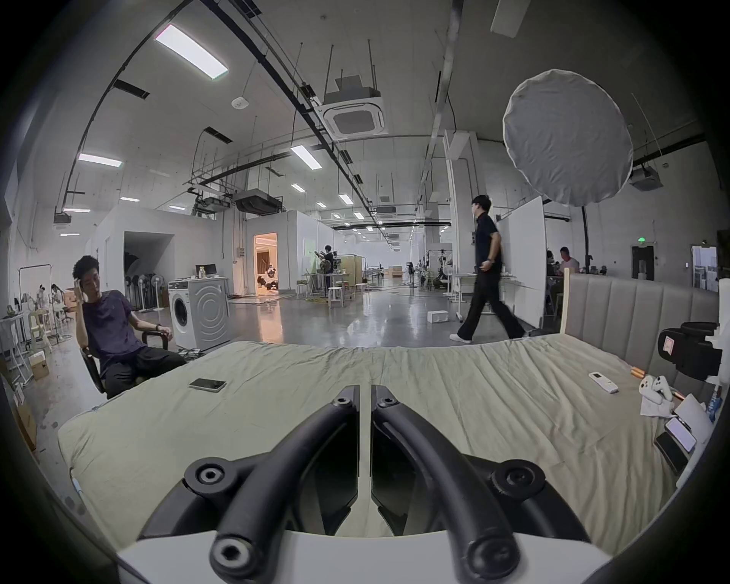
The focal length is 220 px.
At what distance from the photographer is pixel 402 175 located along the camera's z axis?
23.199 ft

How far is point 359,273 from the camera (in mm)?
6914

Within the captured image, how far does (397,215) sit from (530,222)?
5.628 metres

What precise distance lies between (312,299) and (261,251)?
334.5 cm

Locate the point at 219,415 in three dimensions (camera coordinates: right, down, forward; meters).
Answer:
(-0.418, 0.351, 0.463)

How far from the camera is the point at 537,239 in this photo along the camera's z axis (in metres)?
2.224

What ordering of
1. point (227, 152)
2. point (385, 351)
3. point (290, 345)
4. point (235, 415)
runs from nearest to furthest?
point (235, 415), point (385, 351), point (290, 345), point (227, 152)

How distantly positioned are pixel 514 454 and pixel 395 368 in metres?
0.548

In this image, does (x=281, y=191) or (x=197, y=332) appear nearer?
(x=197, y=332)

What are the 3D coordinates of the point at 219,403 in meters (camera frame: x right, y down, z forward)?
(-0.455, 0.345, 0.518)

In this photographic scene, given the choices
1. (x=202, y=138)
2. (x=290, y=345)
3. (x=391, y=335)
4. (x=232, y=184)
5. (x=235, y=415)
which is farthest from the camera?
(x=232, y=184)

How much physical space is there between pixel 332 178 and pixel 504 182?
5833 mm

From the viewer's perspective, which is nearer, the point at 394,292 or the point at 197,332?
the point at 197,332

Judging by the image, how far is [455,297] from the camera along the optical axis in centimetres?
519.4

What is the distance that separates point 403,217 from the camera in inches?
297.25

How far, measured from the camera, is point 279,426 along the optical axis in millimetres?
462

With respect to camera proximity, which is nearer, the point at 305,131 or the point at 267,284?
the point at 305,131

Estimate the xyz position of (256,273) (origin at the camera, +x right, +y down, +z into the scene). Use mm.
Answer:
(-3941, -685, 7185)

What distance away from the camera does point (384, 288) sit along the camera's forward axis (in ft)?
22.916

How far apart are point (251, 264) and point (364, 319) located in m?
5.555

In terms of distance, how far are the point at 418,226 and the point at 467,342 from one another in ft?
18.502

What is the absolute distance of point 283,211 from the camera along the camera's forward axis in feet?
23.299

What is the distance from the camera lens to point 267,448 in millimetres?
377
